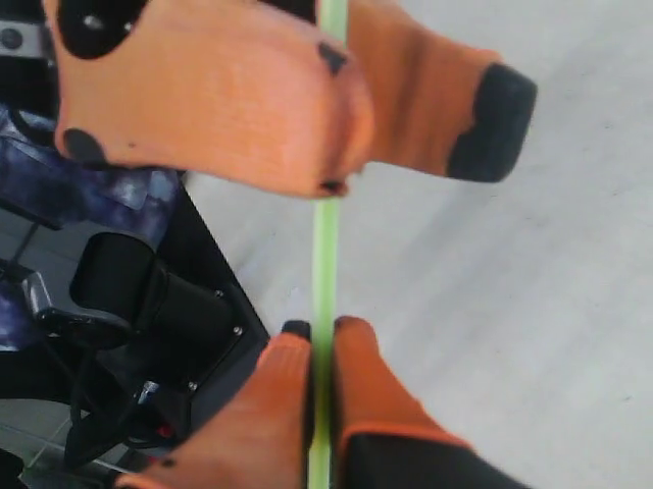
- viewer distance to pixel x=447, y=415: 33.5 cm.
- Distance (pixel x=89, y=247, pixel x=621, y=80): 46.3 cm.
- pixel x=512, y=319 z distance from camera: 34.1 cm.
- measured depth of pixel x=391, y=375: 8.9 cm.
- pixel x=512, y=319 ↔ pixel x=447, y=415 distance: 7.7 cm.
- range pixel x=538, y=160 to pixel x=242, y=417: 38.2 cm.
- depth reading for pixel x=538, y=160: 40.2 cm.
